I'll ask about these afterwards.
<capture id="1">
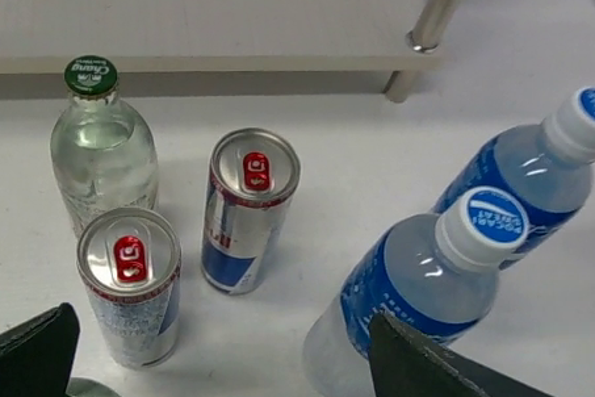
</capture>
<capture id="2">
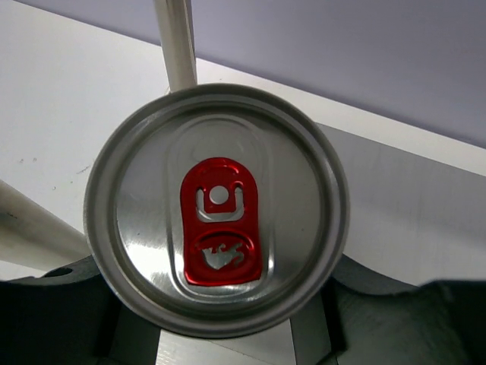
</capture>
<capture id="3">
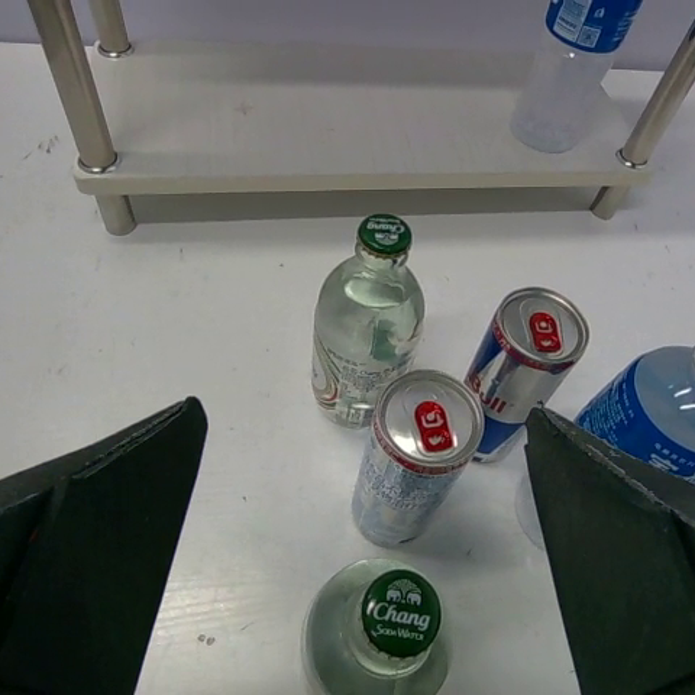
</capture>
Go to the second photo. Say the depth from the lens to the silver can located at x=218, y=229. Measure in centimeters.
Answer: About 7.3 centimeters from the camera.
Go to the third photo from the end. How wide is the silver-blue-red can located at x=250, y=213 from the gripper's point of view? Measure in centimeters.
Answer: Something like 4.8 centimeters.
